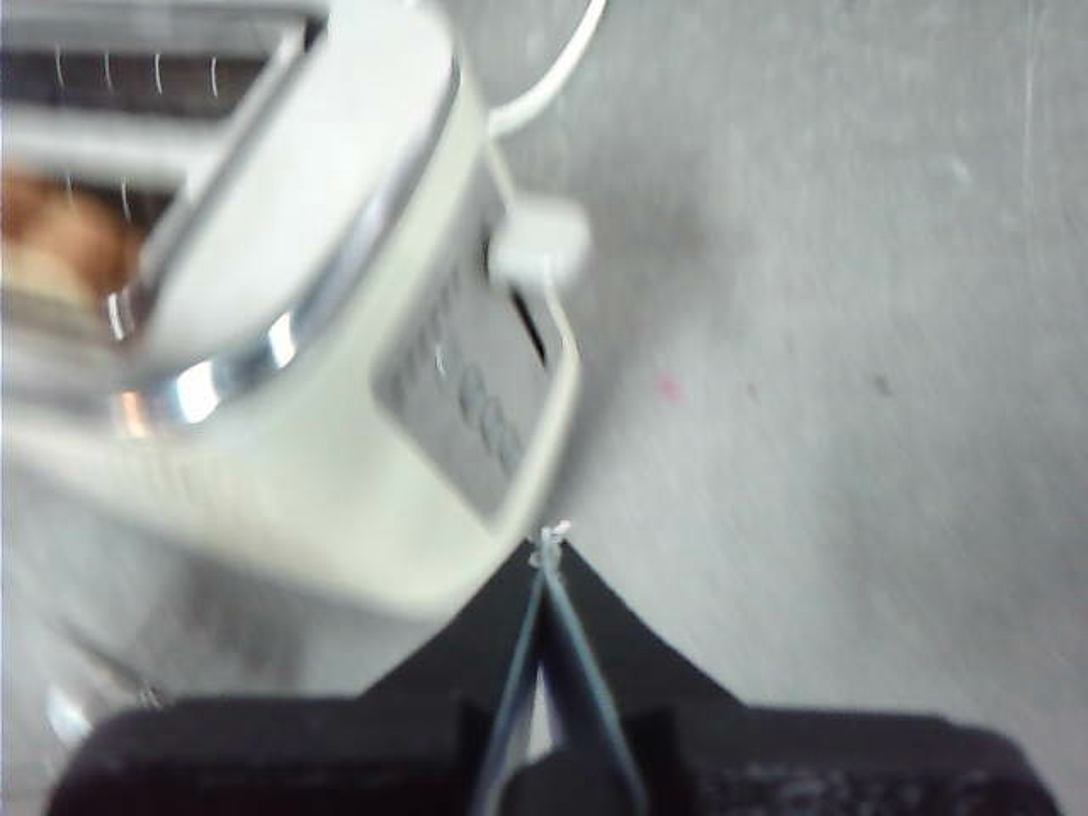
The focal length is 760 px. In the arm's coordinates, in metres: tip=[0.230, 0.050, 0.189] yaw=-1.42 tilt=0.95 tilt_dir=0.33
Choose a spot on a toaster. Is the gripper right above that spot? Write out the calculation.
Toaster: pixel (318, 386)
Spot straight below the gripper: (674, 732)
Error right in the picture ≈ -0.066 m
Error up in the picture ≈ 0.056 m
Picture right, in the arm's axes = (cos(yaw), sin(yaw)) = (cos(-1.42), sin(-1.42)) = (0.150, -0.989)
Picture up, in the arm's axes = (-sin(yaw), cos(yaw)) = (0.989, 0.150)
Move = error right × picture right + error up × picture up = -0.066 × (0.150, -0.989) + 0.056 × (0.989, 0.150) = (0.045, 0.074) m
Goal = tip + move = (0.230, 0.050) + (0.045, 0.074) = (0.275, 0.124) m
Distance to move = √(0.045² + 0.074²) = 0.087 m
Lined up (within 0.02 m)? 0.087 ≥ 0.02, so no
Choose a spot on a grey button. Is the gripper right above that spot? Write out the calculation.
Grey button: pixel (473, 395)
Spot straight below the gripper: (674, 732)
Error right in the picture ≈ -0.048 m
Error up in the picture ≈ 0.086 m
Picture right, in the arm's axes = (cos(yaw), sin(yaw)) = (cos(-1.42), sin(-1.42)) = (0.150, -0.989)
Picture up, in the arm's axes = (-sin(yaw), cos(yaw)) = (0.989, 0.150)
Move = error right × picture right + error up × picture up = -0.048 × (0.150, -0.989) + 0.086 × (0.989, 0.150) = (0.078, 0.060) m
Goal = tip + move = (0.230, 0.050) + (0.078, 0.060) = (0.308, 0.110) m
Distance to move = √(0.078² + 0.060²) = 0.098 m
Lined up (within 0.02 m)? 0.098 ≥ 0.02, so no
